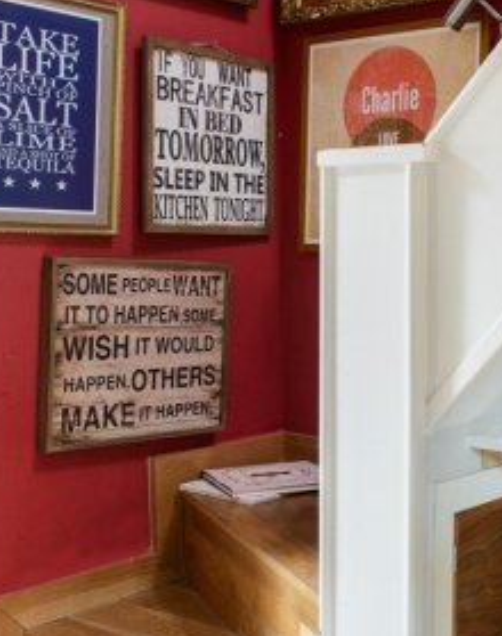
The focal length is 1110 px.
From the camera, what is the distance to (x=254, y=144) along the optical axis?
2.68 metres

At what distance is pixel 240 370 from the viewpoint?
2715 mm

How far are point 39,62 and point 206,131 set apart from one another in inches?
18.1

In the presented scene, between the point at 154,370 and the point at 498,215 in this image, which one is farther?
the point at 154,370

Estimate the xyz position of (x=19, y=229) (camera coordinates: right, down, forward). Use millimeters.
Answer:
(-450, -174, 2227)

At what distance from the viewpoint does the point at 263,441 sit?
2781mm

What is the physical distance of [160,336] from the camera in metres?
2.49

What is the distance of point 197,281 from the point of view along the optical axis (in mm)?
2554

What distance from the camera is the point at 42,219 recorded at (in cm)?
227

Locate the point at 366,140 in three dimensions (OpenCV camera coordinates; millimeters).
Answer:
(270, -418, 2591)

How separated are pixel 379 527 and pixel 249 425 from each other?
3.61ft

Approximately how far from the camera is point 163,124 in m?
2.46

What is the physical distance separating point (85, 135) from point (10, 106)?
19 centimetres

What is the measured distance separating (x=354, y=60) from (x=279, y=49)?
238 millimetres

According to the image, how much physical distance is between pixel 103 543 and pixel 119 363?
0.39 m

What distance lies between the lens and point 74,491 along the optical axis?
2381 millimetres

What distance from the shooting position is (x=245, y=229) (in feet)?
8.75

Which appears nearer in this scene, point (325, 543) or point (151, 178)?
point (325, 543)

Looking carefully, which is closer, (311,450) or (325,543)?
(325,543)

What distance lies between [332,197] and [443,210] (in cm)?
18

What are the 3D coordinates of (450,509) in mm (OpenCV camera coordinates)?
(306, 294, 1684)
